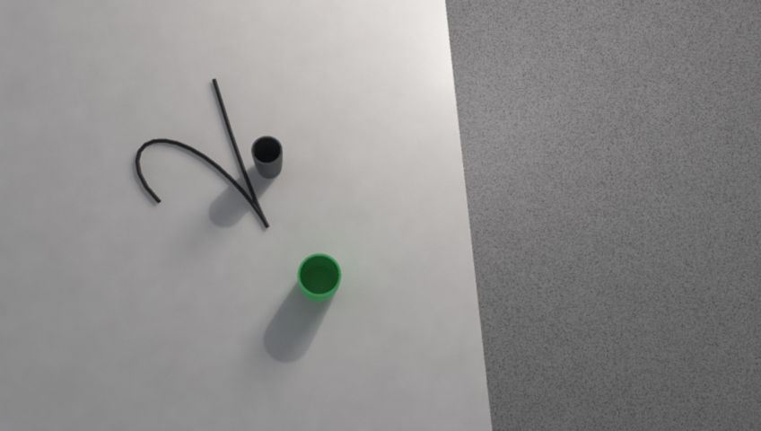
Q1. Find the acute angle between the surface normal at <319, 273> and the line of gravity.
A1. Approximately 0°

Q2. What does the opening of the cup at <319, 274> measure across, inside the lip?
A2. Approximately 6 cm

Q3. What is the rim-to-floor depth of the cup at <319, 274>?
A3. Approximately 6 cm

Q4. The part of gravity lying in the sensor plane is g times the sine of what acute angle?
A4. Approximately 17°

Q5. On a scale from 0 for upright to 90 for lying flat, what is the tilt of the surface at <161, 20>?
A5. Approximately 90°

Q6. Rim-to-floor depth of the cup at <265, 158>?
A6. Approximately 7 cm

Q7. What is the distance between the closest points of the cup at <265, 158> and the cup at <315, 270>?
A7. Approximately 15 cm

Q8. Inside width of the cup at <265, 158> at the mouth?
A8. Approximately 4 cm

